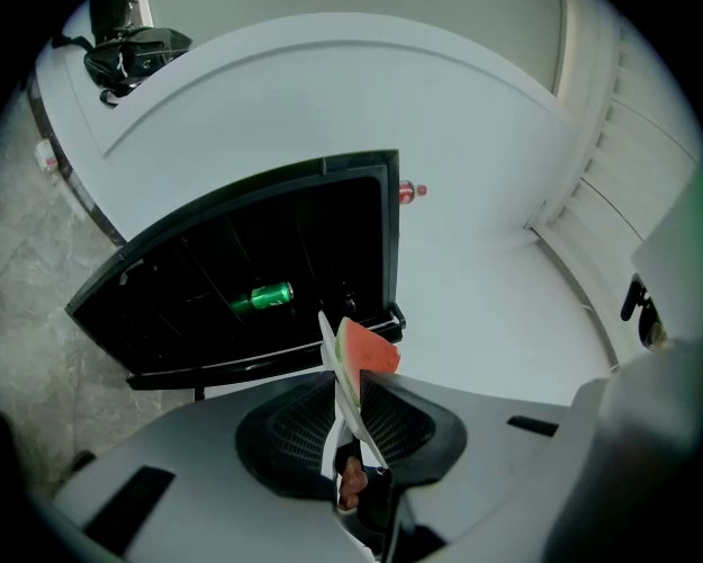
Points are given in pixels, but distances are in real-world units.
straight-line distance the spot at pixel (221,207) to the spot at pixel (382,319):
40.5 centimeters
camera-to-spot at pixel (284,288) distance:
47.7 centimeters
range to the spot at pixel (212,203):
18.7 centimeters
